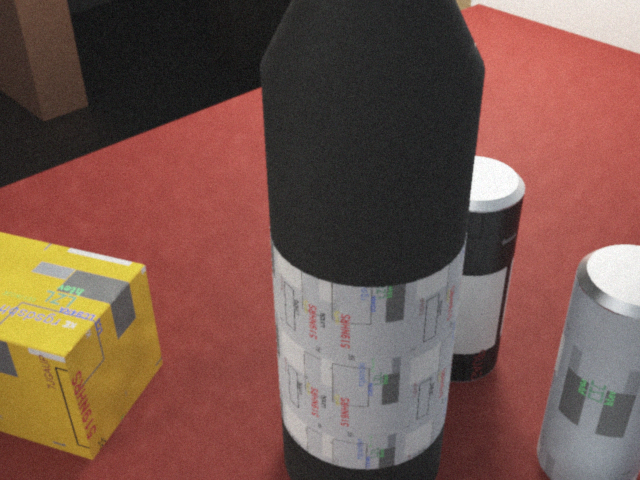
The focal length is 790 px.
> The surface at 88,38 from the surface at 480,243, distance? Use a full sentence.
The Euclidean distance from the surface at 88,38 to the surface at 480,243 measures 244.0 centimetres.
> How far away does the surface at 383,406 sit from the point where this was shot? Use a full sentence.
Measured from the camera, the surface at 383,406 is 36.4 centimetres away.
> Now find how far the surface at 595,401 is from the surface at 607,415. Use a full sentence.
The estimated distance from the surface at 595,401 to the surface at 607,415 is 0.9 centimetres.
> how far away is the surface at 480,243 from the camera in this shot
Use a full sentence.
The depth of the surface at 480,243 is 42.2 centimetres.
